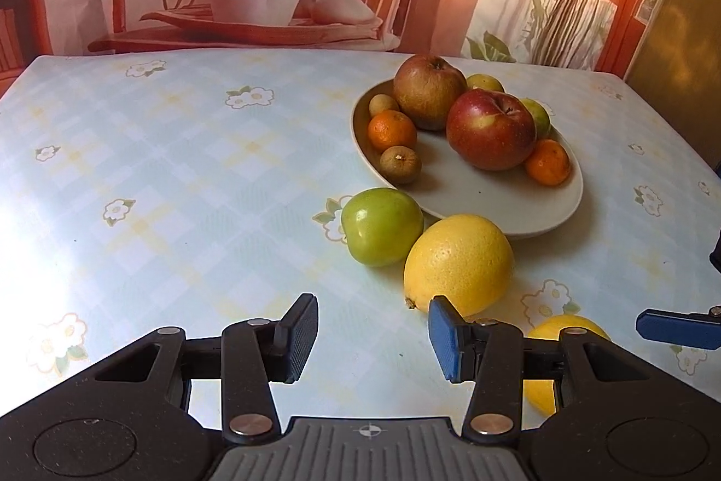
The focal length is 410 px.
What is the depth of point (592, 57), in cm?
64.8
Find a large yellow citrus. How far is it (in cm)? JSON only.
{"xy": [459, 264], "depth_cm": 20.2}
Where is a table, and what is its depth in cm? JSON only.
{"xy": [161, 176], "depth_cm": 27.1}
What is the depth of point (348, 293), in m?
0.234
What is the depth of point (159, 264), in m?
0.223
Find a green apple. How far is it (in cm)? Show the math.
Position in the image: (382, 227)
Endpoints: (344, 240), (422, 212)
Size in pixels = √((422 − 344)² + (240 − 212)²) = 83 px
Physical size ≈ 4.7 cm
Depth = focal length × physical size / size in pixels = 410 × 4.7 / 83 = 23.2 cm
